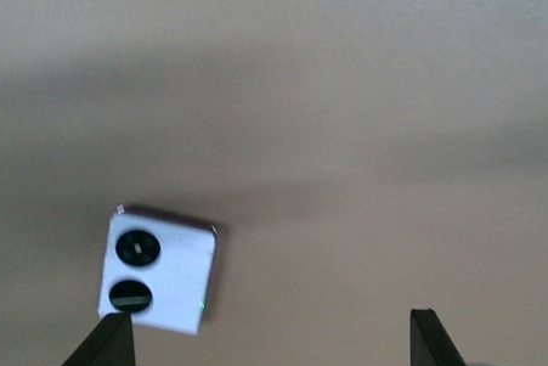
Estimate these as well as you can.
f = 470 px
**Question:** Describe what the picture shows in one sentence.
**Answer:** A small, pale, squarish object with two round black circles on it, resembling a folded phone, lies on a plain beige-grey surface, with two dark gripper fingertips at the bottom edge.

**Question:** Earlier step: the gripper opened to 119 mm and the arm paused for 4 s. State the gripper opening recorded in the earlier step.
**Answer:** 119 mm

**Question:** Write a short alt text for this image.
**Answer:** A pale, phone-like object with two black circles on a plain surface, seen from above a gripper.

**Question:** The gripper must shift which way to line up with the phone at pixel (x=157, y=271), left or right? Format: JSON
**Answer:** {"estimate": "left"}

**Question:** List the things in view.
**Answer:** Pale phone-like object, two dark gripper fingers, plain beige-grey surface

